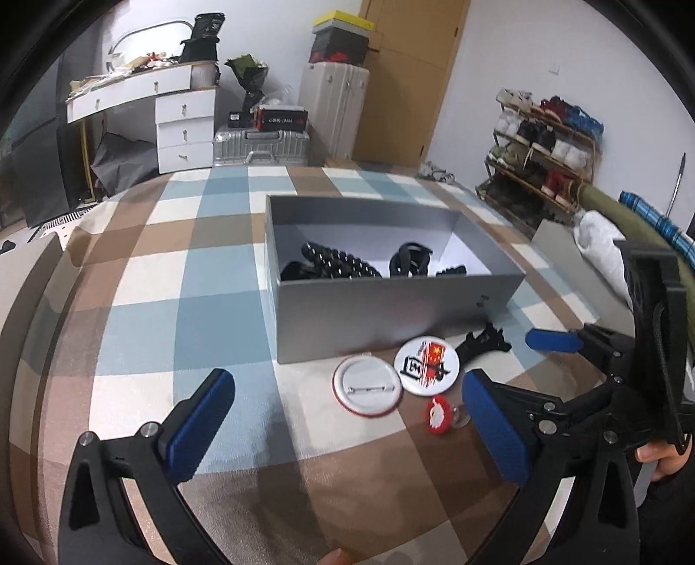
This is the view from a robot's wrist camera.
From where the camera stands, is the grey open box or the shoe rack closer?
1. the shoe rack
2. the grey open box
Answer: 2.
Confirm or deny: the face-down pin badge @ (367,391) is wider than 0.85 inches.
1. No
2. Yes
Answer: 2.
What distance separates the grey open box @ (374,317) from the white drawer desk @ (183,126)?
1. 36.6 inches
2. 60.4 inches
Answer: 2.
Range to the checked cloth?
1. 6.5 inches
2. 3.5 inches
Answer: 1.
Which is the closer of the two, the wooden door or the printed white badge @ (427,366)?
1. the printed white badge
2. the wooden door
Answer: 1.
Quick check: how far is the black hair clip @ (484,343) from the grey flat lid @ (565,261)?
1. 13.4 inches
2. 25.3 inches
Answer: 1.
